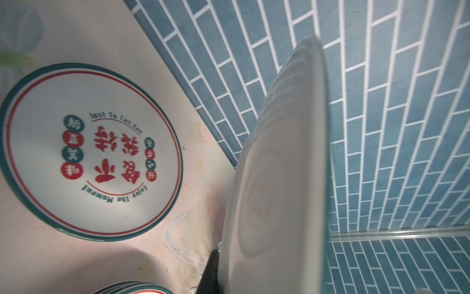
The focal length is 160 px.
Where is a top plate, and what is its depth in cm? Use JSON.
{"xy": [90, 151], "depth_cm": 19.5}
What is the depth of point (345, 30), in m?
0.31
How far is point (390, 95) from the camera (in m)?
0.37
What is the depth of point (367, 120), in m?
0.42
